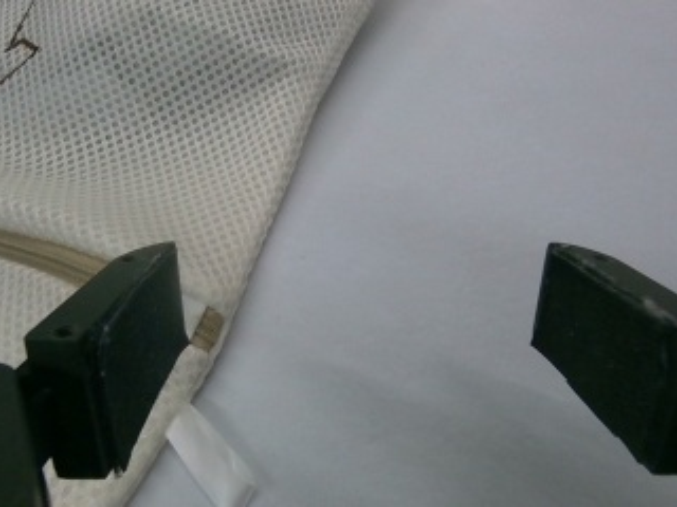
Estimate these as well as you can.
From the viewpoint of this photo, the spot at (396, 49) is 236 mm away.
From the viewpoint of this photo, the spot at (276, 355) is 140 mm away.
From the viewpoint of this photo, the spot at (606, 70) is 198 mm away.
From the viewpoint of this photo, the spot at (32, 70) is 180 mm away.
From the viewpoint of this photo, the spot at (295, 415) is 127 mm away.
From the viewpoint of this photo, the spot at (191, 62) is 176 mm away.
